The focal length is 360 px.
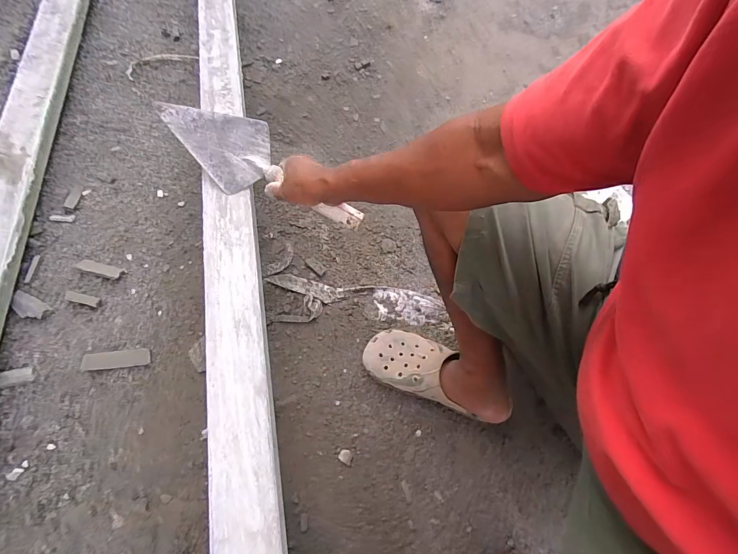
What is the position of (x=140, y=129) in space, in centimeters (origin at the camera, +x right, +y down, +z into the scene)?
(-58.7, -38.0, 92.8)

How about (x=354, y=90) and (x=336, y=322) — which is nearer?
(x=336, y=322)

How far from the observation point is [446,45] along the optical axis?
41.21 inches

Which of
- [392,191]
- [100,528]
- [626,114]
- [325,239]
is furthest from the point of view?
[325,239]

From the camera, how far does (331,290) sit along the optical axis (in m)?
0.771

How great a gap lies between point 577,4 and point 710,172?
1279mm

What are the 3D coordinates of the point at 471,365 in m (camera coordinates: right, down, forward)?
(0.174, 0.150, 0.613)

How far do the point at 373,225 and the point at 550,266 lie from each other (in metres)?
0.466

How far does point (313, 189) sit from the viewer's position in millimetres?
493

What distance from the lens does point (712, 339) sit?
0.207m

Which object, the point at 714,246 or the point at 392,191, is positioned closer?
the point at 714,246

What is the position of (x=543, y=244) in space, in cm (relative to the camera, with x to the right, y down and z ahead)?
(21.4, -4.0, 44.2)

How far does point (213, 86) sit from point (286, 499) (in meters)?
0.791

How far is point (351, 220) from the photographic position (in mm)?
554

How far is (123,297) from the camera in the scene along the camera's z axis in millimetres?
719

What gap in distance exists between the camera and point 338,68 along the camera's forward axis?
40.88 inches

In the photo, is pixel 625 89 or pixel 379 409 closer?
pixel 625 89

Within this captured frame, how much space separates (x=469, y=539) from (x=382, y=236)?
593 millimetres

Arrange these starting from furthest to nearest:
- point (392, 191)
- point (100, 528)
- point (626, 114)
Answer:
point (100, 528) → point (392, 191) → point (626, 114)

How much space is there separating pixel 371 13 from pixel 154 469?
130.7 centimetres

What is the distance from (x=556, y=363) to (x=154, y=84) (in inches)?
46.98

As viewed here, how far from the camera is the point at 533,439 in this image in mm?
674

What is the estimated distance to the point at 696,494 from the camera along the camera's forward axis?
0.740 ft
